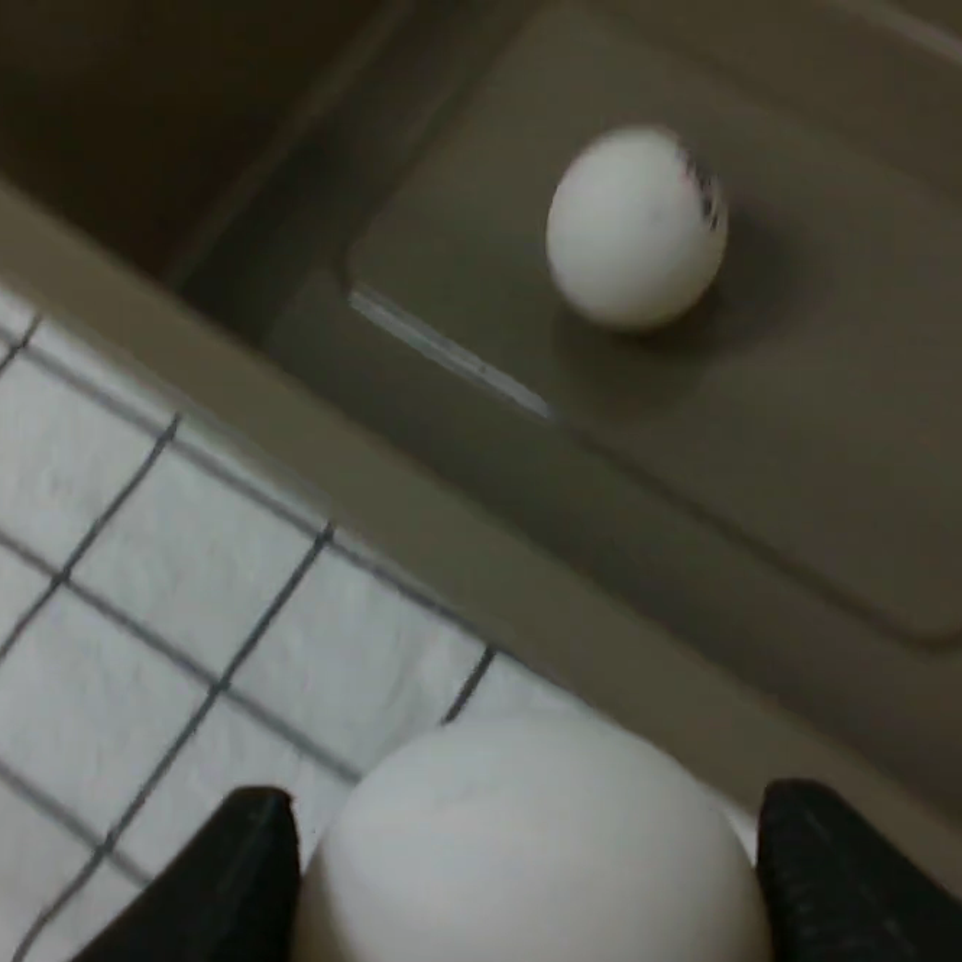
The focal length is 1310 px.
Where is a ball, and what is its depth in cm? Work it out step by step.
Position in the image: (637, 226)
Endpoints: (565, 300), (700, 165)
Apparent size = sqrt((700 - 565)^2 + (300 - 165)^2) = 191 px
Real size ≈ 4.1 cm
Distance = focal length * real size / apparent size = 1310 * 4.1 / 191 = 28.1 cm
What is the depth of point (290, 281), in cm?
32.4
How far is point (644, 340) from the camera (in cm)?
30.7
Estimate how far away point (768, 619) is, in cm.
28.0
